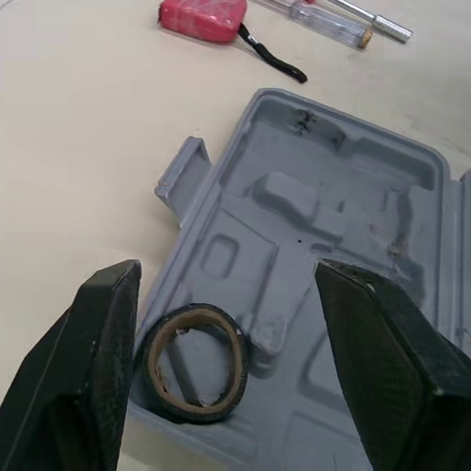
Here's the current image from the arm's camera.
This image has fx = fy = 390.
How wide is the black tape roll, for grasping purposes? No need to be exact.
Around 40mm.
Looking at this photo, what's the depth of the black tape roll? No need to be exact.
Around 158mm.
